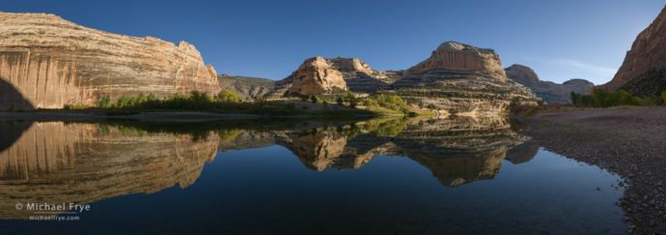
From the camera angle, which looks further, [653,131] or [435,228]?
[653,131]

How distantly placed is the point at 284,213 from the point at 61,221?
633 centimetres

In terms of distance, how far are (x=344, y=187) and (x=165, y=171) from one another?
9.48 meters

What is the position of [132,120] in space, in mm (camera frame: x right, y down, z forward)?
(-51642, 747, 79250)

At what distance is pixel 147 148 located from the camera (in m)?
24.4

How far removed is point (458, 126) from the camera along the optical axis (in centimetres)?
6625

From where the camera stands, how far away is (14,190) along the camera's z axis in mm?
11945

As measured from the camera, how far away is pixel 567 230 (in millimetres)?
8320

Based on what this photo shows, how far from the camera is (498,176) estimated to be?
1523 cm

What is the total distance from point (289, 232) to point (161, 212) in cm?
465

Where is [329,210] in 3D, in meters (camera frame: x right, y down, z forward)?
(-0.11, 3.02, 10.03)

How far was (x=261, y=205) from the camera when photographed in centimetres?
1062

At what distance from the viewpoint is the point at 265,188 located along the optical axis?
524 inches

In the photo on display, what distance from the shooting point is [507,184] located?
1365 cm

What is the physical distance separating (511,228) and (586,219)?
8.98 ft

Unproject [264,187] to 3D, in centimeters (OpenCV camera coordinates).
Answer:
(-299, 305, 1348)

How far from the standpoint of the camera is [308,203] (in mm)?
10797

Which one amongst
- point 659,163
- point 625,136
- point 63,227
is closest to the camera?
point 63,227

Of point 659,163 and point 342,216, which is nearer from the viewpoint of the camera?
point 342,216

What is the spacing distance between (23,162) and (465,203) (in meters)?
23.5

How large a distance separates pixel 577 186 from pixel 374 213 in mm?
9618

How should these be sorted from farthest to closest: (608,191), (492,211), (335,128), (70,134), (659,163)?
(335,128)
(70,134)
(659,163)
(608,191)
(492,211)

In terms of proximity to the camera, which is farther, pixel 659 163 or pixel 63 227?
pixel 659 163
